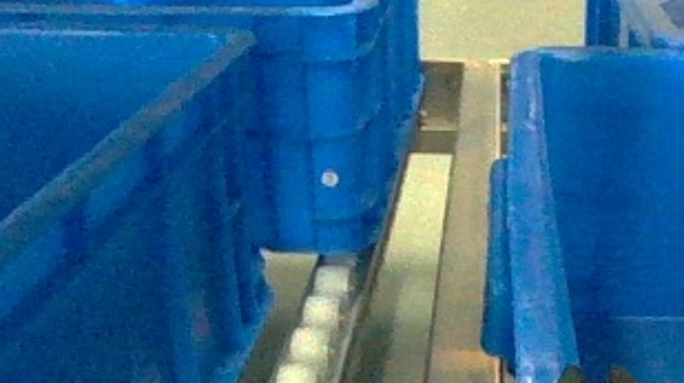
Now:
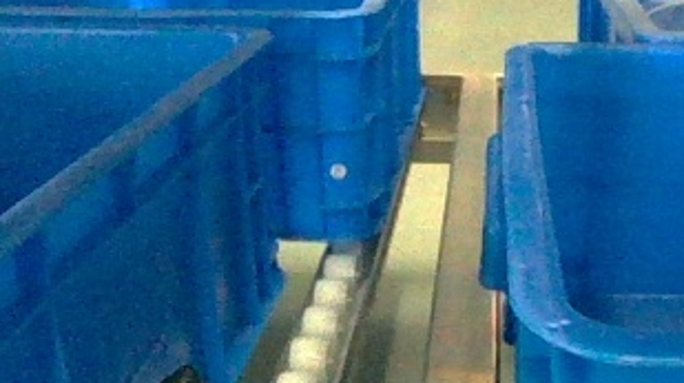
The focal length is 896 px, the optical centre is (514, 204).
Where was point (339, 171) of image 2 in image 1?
[331, 179]
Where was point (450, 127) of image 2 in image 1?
[451, 116]
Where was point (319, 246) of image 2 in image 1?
[310, 258]
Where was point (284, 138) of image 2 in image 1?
[271, 144]
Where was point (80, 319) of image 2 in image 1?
out of view
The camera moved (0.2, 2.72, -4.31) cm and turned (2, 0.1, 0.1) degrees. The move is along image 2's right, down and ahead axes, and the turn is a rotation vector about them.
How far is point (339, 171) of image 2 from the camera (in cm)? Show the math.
Match in image 1: (331, 179)
Lens distortion: small
With the camera's turn undone = (331, 179) rotated by (-2, -0.1, -0.1) degrees = (329, 211)
Disparity in y = 211 - 171 = 40 px
Pixels from centre = 211 - 204 = 7 px
Depth = (focal length × move down - pixels from centre × move ahead) / disparity = (896 × 2.72 - 7 × (-4.31)) / 40 = (2437.12 - (-30.17)) / 40 = 2467.29 / 40 = 61.7 cm
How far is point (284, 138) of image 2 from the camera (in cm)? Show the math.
Match in image 1: (271, 144)
Lens distortion: small
With the camera's turn undone = (271, 144) rotated by (-2, -0.1, -0.1) degrees = (270, 176)
Disparity in y = 176 - 138 = 38 px
Pixels from centre = 176 - 204 = -28 px
Depth = (focal length × move down - pixels from centre × move ahead) / disparity = (896 × 2.72 - (-28) × (-4.31)) / 38 = (2437.12 - 120.68) / 38 = 2316.44 / 38 = 61.0 cm
